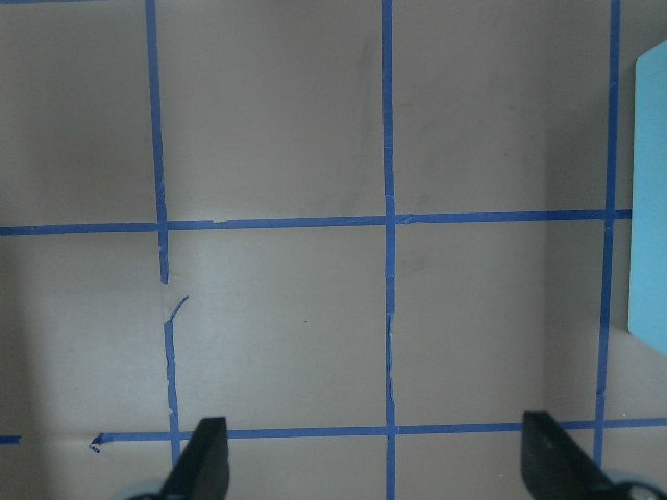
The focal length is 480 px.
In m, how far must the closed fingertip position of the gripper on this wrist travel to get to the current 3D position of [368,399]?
0.40

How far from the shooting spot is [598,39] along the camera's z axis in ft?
1.64

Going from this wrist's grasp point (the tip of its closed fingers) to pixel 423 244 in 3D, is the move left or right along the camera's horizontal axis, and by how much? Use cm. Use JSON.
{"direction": "right", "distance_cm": 8.0}

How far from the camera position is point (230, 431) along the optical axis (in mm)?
547

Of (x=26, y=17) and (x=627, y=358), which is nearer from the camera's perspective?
(x=26, y=17)

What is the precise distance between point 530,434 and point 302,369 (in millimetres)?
421

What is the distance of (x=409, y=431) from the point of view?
54.9cm

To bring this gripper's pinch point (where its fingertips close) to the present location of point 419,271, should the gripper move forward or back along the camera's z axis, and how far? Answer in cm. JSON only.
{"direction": "forward", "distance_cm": 36.8}

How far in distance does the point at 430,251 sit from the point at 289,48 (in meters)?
0.26

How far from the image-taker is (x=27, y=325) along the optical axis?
530mm

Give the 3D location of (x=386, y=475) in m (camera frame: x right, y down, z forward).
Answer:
(0.053, 0.264, 0.555)

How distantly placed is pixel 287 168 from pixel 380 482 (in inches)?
14.72

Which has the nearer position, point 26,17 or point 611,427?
point 26,17

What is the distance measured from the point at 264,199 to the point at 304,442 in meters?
0.28

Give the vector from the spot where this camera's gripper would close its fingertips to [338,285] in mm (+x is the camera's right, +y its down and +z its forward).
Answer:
(-13, -17, 369)

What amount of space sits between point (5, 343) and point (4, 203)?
0.15 metres

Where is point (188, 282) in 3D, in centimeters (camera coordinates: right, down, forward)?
(-16.6, 3.9, 52.6)

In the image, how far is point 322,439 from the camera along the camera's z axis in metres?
0.55

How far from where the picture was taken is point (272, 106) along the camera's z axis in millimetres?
505

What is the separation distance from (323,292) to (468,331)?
16.7cm

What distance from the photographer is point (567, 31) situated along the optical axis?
49.9cm

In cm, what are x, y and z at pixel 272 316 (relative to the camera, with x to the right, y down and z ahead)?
(-7.4, 7.6, 53.2)

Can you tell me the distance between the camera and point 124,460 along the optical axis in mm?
550

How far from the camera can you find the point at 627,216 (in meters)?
0.52
